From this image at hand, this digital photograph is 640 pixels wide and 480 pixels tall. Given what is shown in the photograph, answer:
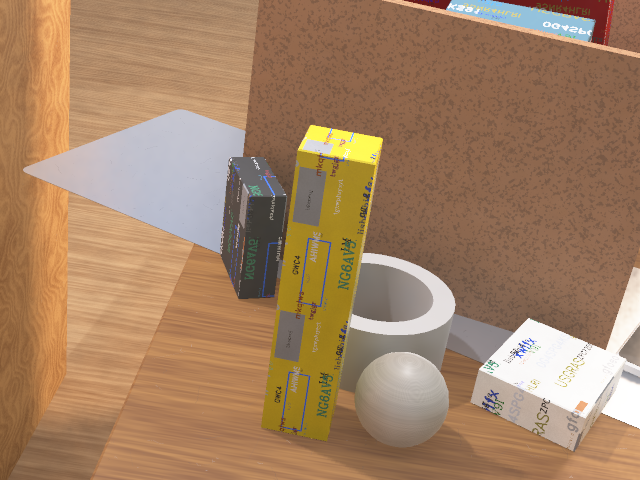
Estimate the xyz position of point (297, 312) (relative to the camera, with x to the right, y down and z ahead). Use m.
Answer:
(-0.013, 0.041, 0.530)

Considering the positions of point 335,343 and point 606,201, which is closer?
point 335,343

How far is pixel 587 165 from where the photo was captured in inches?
25.07

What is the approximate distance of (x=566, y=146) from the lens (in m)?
0.637

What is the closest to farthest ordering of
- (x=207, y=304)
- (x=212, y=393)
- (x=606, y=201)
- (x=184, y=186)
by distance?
(x=212, y=393) → (x=606, y=201) → (x=207, y=304) → (x=184, y=186)

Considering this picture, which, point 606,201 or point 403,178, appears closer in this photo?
point 606,201

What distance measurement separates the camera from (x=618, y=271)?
0.658 m

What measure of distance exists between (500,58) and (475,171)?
3.26 inches

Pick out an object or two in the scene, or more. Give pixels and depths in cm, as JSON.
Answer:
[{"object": "box", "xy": [319, 278], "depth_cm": 51.8}]

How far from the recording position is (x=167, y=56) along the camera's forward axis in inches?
129.62

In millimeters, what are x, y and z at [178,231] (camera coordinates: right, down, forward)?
(-117, -7, 777)

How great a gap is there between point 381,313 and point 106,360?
111.3 centimetres

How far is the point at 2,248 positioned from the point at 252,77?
2.153 ft

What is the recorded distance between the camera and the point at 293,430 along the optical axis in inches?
22.34

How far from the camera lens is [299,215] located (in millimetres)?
503

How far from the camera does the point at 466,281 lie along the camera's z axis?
70.5 cm

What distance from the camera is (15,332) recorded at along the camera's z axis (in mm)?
1339

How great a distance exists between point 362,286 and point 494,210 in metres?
0.109
